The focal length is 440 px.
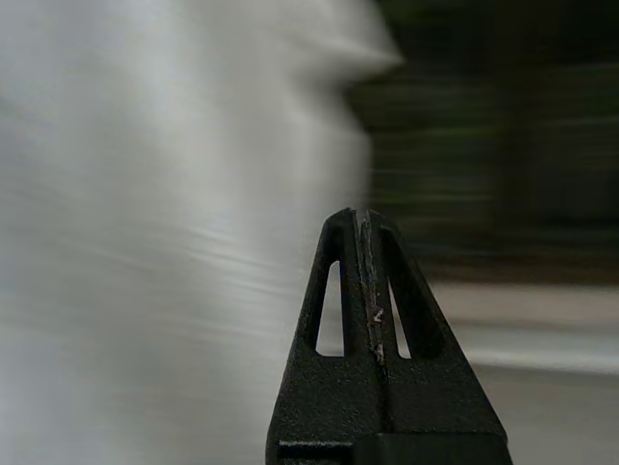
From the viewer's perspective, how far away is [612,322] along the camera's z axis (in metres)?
0.88

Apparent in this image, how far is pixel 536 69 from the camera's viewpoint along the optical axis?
69.2cm

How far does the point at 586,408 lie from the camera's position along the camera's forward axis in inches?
41.02

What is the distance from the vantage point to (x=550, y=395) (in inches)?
42.71

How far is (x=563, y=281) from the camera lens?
3.105ft

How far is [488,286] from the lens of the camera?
0.97 m

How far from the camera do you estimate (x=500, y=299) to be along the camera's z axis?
95.5 cm
